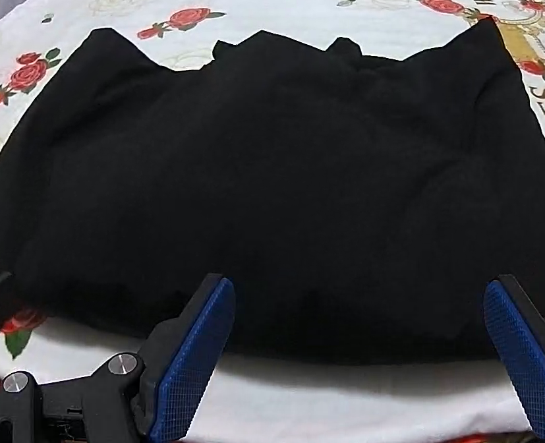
Between the spot at pixel x=198, y=232 and the spot at pixel x=504, y=20, the nearer to the camera turns out to be the spot at pixel x=198, y=232.
Between the spot at pixel x=109, y=127 and the spot at pixel x=526, y=432, the nearer to the camera turns out to be the spot at pixel x=526, y=432.
Between the spot at pixel x=186, y=46 and the spot at pixel x=452, y=144, the nearer to the camera turns out to be the spot at pixel x=452, y=144.
A string stretched from the spot at pixel x=109, y=127 to the spot at pixel x=388, y=182 would measure 27 centimetres.
The estimated depth of the spot at pixel x=388, y=182 from the camera is 26 centimetres.
